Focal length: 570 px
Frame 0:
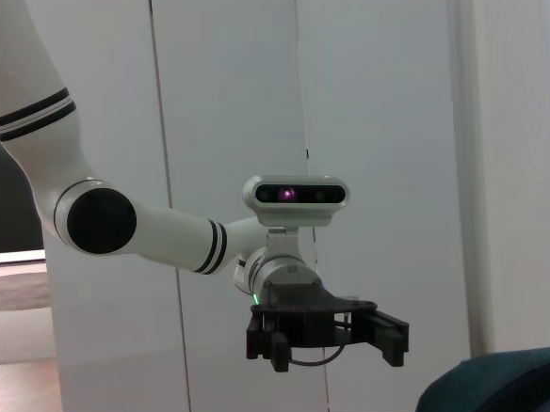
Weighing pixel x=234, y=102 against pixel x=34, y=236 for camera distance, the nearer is pixel x=234, y=102.
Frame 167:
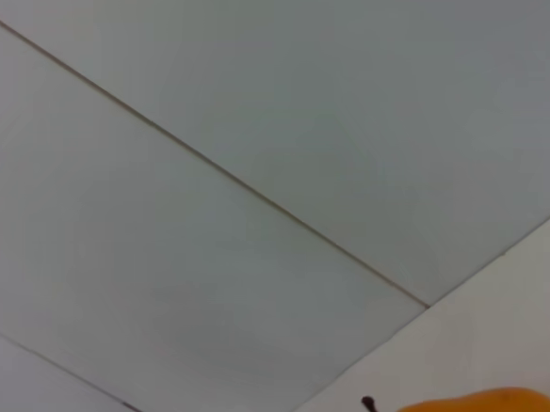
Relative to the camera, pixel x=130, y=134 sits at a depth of 0.5m.
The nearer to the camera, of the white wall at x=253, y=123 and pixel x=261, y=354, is the white wall at x=253, y=123.
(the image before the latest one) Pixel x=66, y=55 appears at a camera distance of 1.4m.
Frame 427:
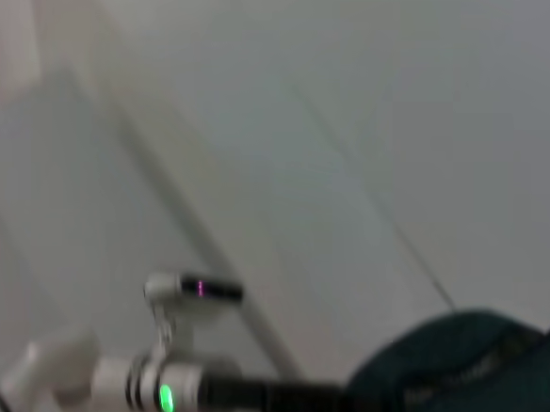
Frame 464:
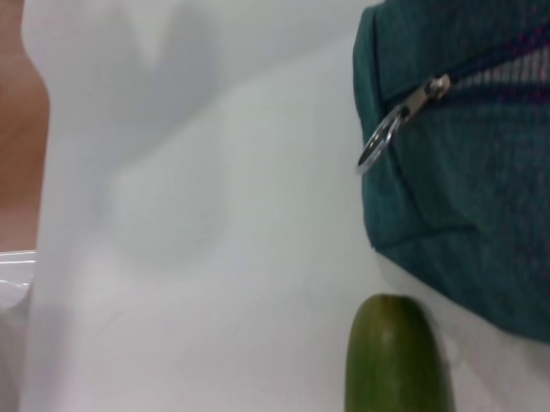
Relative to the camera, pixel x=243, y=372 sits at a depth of 0.3m.
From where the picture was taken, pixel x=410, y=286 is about 0.3m away.
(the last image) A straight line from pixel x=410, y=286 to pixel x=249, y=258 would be 0.1m long.
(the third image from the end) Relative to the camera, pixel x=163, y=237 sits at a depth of 0.5m.
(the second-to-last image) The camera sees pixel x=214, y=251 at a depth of 1.4m.
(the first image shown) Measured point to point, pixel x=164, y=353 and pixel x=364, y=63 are 0.9m apart.
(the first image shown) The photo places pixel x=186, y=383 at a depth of 1.5m.
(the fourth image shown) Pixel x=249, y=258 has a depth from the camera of 0.3m.
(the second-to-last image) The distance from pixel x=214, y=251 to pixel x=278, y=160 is 0.6m.
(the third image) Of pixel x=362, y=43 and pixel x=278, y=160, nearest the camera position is pixel x=362, y=43.
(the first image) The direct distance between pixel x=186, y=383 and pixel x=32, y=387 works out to 1.3m.
